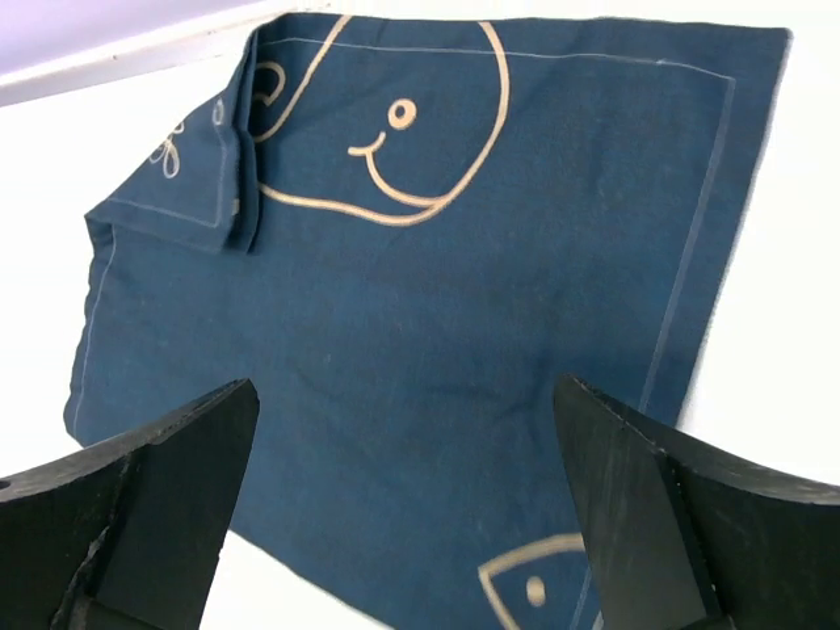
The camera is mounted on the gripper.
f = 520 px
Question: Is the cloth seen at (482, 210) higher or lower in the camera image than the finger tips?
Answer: higher

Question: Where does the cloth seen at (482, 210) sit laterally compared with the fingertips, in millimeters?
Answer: 40 mm right

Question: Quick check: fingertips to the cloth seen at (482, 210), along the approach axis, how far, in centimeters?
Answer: 15.6 cm

